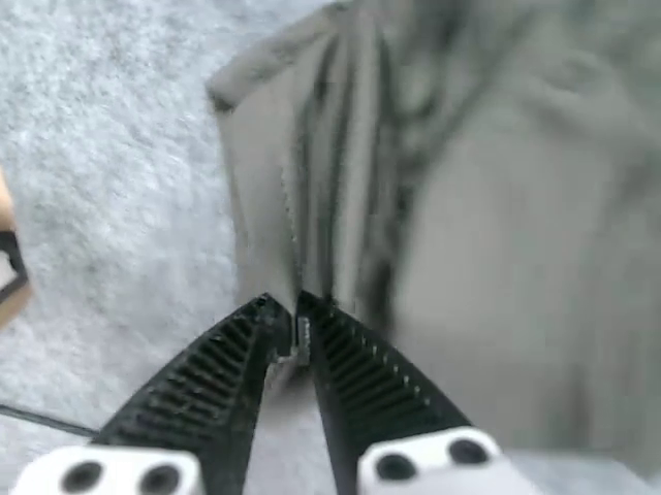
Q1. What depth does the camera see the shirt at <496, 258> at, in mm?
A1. 138

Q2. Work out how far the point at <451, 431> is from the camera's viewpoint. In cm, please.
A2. 8

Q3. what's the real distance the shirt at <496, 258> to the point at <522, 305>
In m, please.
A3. 0.02

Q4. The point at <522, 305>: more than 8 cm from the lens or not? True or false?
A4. true

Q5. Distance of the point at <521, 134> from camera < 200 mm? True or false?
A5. true

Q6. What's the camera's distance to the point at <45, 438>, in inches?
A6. 8

